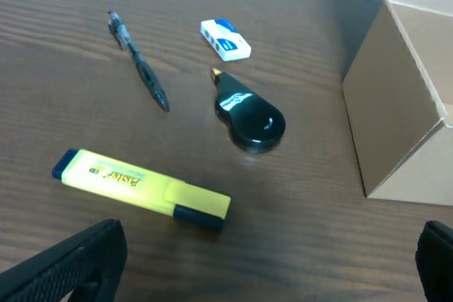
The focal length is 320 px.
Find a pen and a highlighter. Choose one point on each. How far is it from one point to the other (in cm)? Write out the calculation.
Pen: at (115, 24), depth: about 30.8 cm
Highlighter: at (88, 171), depth: about 20.6 cm
Offset across the image: about 13.3 cm
Depth offset = 30.8 - 20.6 = 10.2 cm
Straight-line distance = sqrt(offset across the image^2 + depth offset^2) = sqrt(13.3^2 + 10.2^2) = 16.8 cm
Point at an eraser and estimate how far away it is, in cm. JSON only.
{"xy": [232, 48], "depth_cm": 31.3}
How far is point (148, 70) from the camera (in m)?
0.28
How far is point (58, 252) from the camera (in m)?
0.07
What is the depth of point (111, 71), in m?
0.28
